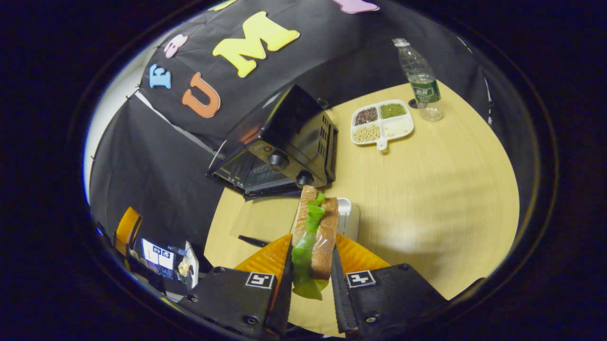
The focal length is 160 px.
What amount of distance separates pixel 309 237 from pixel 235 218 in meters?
0.58

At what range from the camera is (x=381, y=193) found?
25.1 cm

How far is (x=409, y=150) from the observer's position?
0.25 metres

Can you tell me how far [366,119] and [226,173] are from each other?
456mm

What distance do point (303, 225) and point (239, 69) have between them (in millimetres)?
744

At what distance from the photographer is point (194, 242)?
89.2cm

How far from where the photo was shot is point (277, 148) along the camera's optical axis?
0.22m

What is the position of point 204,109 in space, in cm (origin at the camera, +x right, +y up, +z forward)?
(-65.7, 46.9, 74.1)

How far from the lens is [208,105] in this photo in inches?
27.74

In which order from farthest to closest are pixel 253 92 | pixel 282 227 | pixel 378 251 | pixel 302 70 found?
pixel 253 92, pixel 302 70, pixel 282 227, pixel 378 251

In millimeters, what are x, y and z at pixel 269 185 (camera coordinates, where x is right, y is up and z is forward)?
(-105, -40, 427)

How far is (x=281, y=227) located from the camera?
1.190ft

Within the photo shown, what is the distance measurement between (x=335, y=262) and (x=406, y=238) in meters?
0.17

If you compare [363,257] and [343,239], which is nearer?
[363,257]

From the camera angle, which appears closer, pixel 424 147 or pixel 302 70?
pixel 424 147

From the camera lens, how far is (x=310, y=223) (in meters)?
0.12

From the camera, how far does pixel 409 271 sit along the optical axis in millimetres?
55
